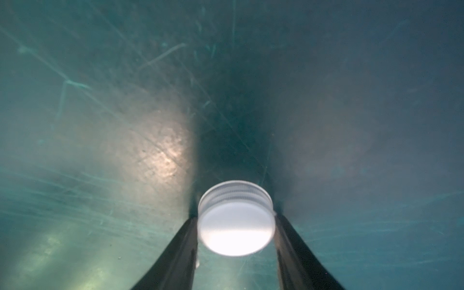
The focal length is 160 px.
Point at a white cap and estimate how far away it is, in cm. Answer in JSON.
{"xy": [235, 212], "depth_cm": 7.5}
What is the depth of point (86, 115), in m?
0.063
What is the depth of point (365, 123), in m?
0.068
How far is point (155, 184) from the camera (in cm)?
7.8
